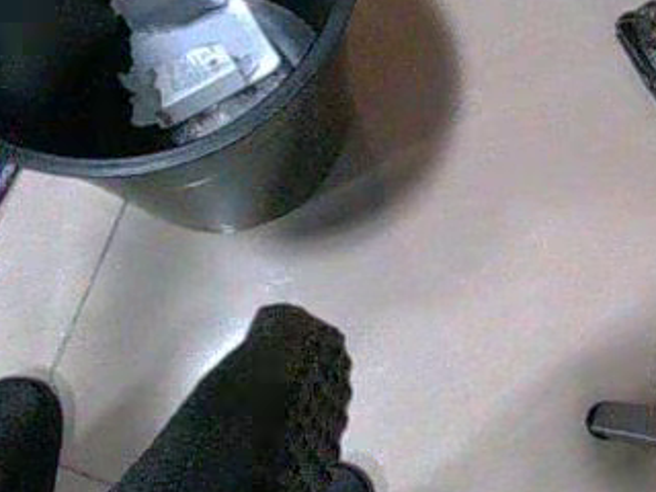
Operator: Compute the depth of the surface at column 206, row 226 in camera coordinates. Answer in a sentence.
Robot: Along the camera's viewing axis, the surface at column 206, row 226 is 62.1 cm out.
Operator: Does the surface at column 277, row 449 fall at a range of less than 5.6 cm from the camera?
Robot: no
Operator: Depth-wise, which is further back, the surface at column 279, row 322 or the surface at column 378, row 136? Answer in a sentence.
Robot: Seen from the camera, of the surface at column 279, row 322 and the surface at column 378, row 136 the further one is the surface at column 378, row 136.
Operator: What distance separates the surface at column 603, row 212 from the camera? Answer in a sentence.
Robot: The depth of the surface at column 603, row 212 is 61.9 cm.
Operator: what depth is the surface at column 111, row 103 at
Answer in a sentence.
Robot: Seen from the camera, the surface at column 111, row 103 lies at a depth of 65.7 cm.
